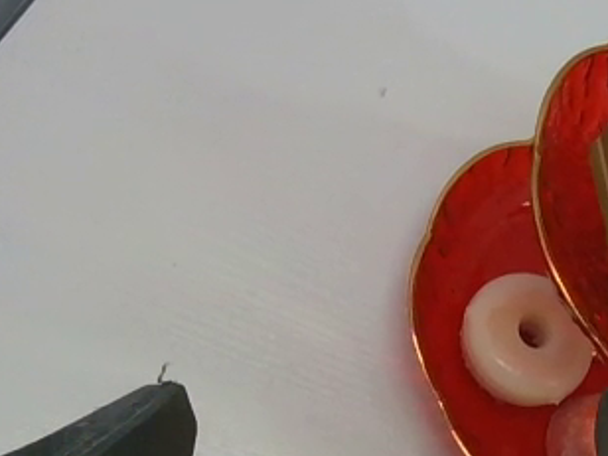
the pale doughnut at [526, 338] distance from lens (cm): 38.6
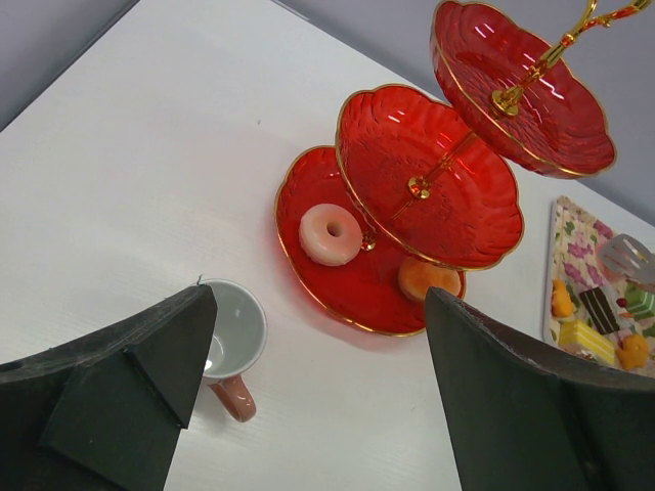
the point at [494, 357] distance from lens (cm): 8.6
